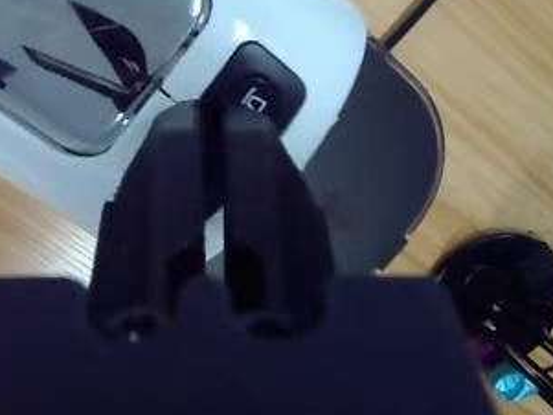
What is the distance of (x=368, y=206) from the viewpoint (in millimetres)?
199

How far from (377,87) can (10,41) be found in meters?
0.119

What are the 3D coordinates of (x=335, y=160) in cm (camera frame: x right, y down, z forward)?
(2.0, -1.6, 19.0)

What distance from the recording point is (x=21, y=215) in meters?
0.332

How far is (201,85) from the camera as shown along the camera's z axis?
0.116 metres

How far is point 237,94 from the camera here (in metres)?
0.119

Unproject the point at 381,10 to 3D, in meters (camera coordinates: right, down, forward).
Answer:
(0.066, -0.125, 0.347)

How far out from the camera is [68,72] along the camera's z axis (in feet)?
0.359

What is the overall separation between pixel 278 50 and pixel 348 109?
0.220ft

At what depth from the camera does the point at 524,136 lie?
1.329 ft

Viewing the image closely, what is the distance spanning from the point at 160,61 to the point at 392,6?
10.75 inches

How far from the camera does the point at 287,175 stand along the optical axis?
0.316ft

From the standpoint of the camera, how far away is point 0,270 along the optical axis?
1.119 ft

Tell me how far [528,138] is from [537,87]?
0.036 metres

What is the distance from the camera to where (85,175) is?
0.121m

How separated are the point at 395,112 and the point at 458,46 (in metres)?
0.210

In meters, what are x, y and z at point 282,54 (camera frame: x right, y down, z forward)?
(0.001, -0.035, 0.122)

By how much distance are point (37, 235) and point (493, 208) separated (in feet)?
1.046
